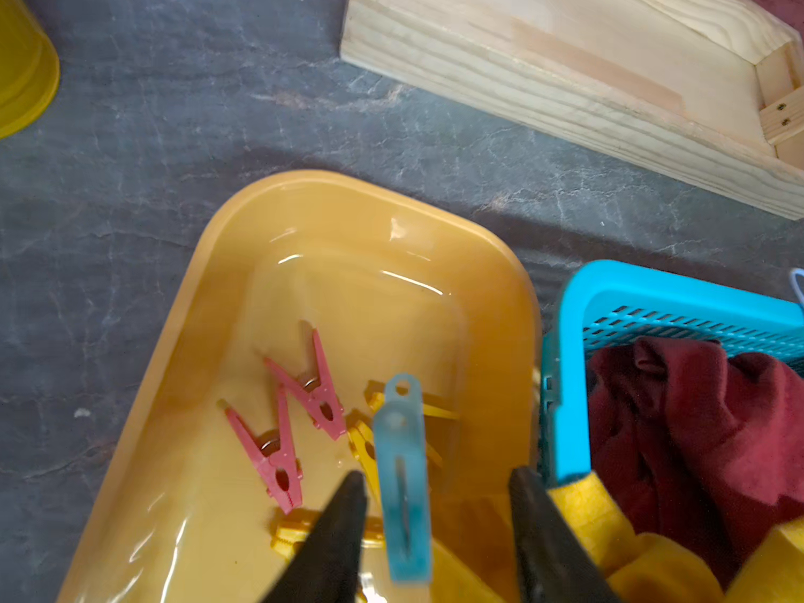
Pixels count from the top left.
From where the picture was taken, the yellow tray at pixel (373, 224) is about 8 inches away.
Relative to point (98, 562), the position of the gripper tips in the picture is higher.
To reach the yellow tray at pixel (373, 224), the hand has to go left.
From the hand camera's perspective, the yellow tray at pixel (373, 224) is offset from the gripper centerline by 1 inch up.
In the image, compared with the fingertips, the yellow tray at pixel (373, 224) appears higher.
